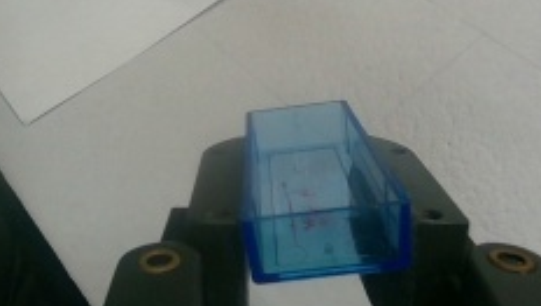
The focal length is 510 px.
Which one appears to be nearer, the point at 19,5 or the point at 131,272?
the point at 131,272

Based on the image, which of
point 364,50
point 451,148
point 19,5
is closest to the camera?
point 451,148

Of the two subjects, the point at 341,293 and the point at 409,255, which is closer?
the point at 409,255

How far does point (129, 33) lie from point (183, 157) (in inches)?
3.04

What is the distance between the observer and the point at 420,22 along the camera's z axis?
0.237 m

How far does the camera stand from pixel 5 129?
0.714 feet

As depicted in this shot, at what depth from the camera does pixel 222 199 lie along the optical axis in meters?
0.085

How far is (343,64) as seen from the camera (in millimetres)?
226

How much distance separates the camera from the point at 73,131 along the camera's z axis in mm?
215

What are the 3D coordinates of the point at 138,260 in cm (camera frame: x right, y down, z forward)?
(-1.9, 1.5, 7.1)

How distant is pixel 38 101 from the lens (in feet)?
0.736

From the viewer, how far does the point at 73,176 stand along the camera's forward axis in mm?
204

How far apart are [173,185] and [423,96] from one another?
110mm

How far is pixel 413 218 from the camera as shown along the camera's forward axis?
2.98 inches

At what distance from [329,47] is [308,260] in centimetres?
16.9

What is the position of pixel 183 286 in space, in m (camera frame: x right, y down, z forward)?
(-0.011, 0.017, 0.066)

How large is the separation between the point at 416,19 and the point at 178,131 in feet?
0.400

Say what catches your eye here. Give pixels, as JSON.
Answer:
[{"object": "clear blue stamp cover", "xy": [320, 190]}]
